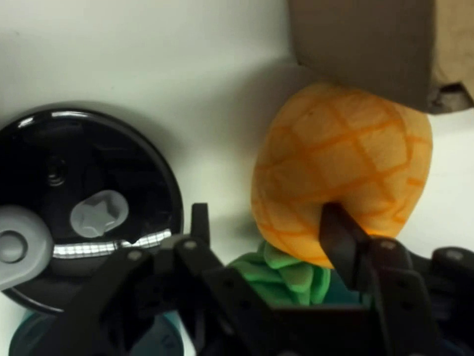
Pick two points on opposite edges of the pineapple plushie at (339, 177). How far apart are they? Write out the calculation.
Physical size ~ 7.2 cm
Endpoints: (259, 149), (415, 205)
Apparent size = sqrt((415 - 259)**2 + (205 - 149)**2) = 166 px
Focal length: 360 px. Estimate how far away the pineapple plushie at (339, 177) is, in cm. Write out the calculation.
Distance = focal length * physical size / apparent size = 360 * 7.2 / 166 = 15.6 cm
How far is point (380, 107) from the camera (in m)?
0.15
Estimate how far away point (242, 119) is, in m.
0.21
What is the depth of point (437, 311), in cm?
11.5
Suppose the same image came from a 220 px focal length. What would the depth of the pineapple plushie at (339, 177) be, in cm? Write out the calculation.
Distance = focal length * physical size / apparent size = 220 * 7.2 / 166 = 9.5 cm
